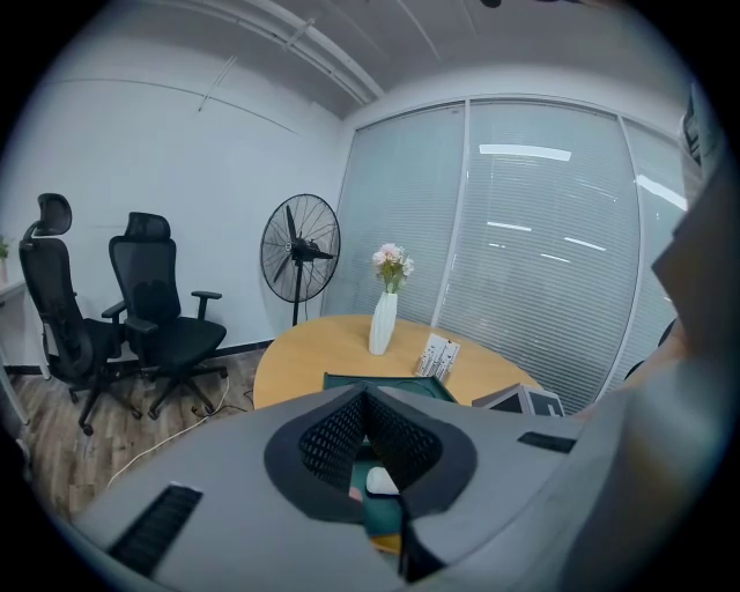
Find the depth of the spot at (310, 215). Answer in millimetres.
1183 mm
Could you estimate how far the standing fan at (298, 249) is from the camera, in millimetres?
1164 mm
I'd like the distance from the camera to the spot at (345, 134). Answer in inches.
57.6 in
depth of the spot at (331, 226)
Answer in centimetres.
114.4 cm
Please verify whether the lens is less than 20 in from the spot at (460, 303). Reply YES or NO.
NO
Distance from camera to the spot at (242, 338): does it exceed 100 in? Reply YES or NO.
NO
